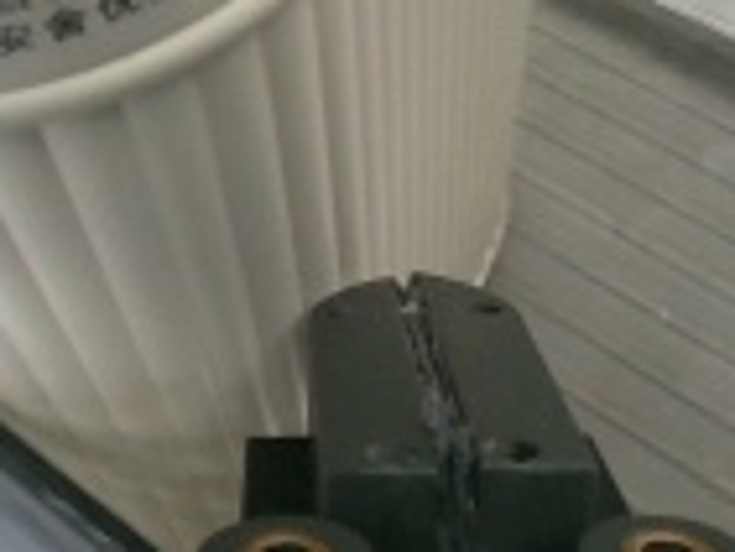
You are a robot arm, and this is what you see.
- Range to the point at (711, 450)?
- About 177 millimeters.
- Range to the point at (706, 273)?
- About 192 millimeters.
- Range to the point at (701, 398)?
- About 181 millimeters.
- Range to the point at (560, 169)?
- About 203 millimeters.
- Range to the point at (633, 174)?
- About 202 millimeters.
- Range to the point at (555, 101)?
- About 210 millimeters.
